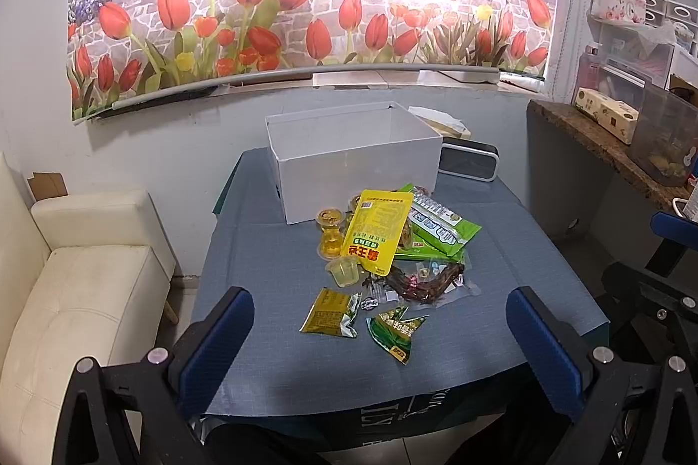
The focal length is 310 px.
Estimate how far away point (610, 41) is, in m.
0.715
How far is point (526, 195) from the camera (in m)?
1.110
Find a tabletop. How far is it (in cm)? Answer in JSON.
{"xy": [513, 253], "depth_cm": 46.3}
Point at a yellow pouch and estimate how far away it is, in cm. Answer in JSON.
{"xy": [375, 231], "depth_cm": 42.4}
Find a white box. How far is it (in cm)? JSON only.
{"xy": [357, 164], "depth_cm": 48.1}
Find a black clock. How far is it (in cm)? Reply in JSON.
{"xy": [468, 160], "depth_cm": 62.4}
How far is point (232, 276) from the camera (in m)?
0.390
